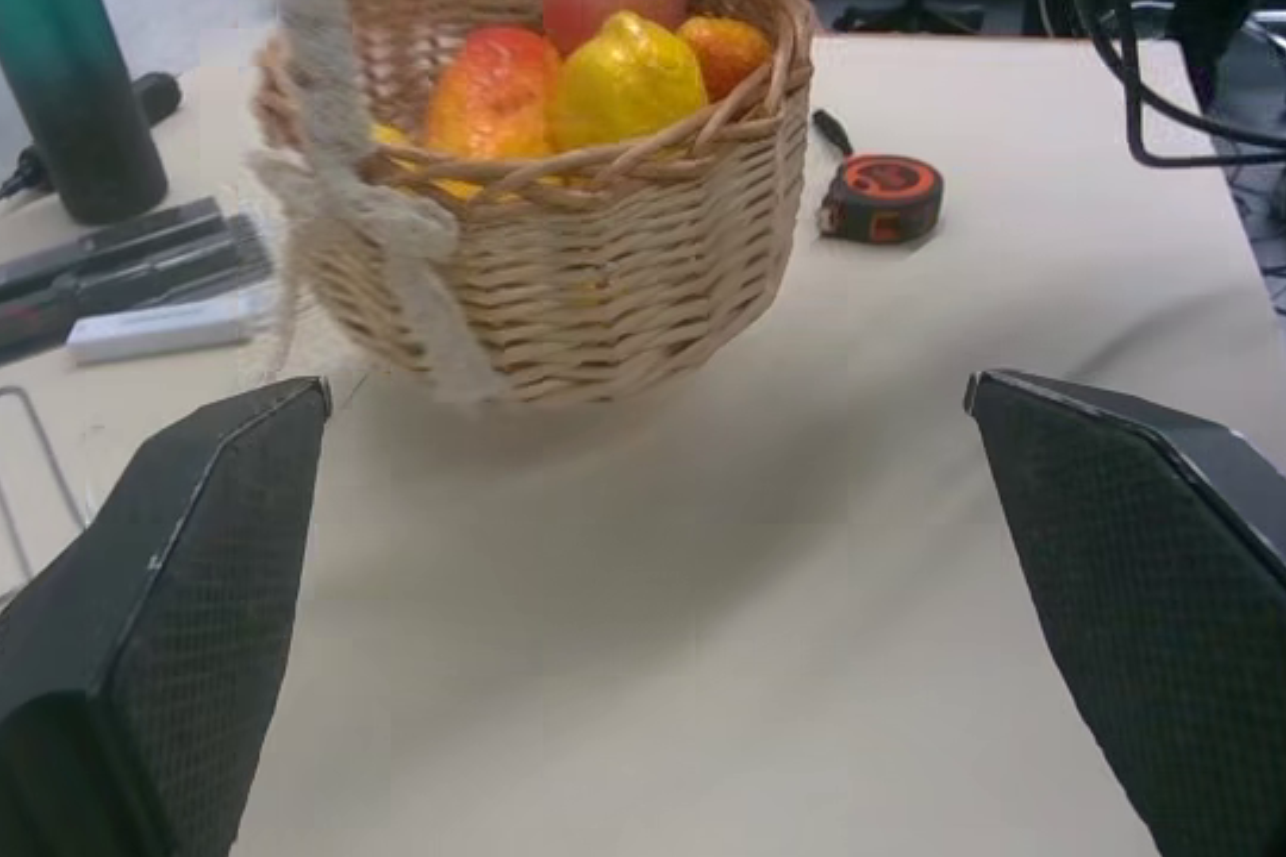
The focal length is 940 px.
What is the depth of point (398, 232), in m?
0.25
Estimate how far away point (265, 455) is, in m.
0.08
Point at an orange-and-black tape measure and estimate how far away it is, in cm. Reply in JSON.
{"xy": [884, 201], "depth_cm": 47.8}
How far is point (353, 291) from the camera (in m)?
0.30
